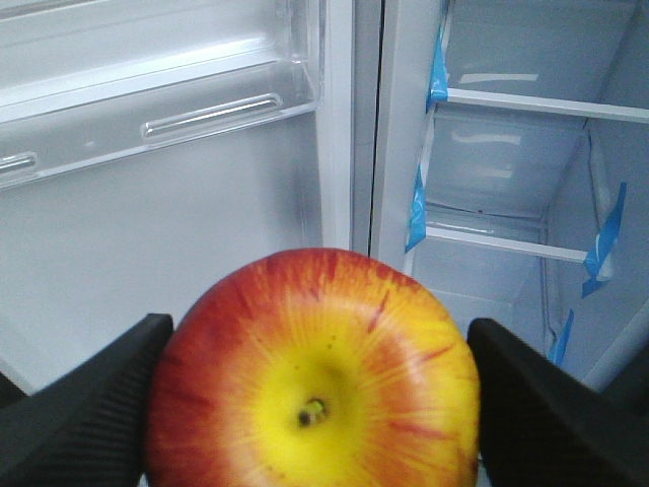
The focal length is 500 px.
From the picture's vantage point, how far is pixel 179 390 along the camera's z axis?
9.4cm

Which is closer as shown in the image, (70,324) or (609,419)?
(609,419)

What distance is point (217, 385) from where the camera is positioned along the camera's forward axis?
3.65 inches

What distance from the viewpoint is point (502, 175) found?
110.0cm

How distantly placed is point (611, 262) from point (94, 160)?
0.726 m

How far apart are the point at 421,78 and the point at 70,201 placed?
379mm

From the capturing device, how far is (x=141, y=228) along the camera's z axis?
0.423 metres

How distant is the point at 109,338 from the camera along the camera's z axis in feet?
1.625

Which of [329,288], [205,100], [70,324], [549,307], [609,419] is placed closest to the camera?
[609,419]

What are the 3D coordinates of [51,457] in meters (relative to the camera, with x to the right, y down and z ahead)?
(-0.035, 0.030, 0.066)

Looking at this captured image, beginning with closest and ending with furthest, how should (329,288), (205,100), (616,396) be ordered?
(329,288), (205,100), (616,396)

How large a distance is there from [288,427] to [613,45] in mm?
973

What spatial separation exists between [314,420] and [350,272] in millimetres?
29

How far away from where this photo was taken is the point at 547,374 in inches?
3.50

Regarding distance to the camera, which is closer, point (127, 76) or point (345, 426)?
point (345, 426)

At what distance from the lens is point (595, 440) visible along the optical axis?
0.226ft

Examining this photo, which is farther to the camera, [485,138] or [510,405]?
[485,138]

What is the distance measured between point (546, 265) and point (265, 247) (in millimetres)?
788

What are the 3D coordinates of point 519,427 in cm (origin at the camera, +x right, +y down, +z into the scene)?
(3.4, 3.5, 8.8)

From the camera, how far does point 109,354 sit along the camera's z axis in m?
0.095

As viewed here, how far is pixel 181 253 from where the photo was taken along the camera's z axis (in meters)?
0.462

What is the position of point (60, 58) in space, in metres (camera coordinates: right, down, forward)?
(-0.154, -0.099, 0.296)

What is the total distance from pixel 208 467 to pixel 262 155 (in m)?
0.348
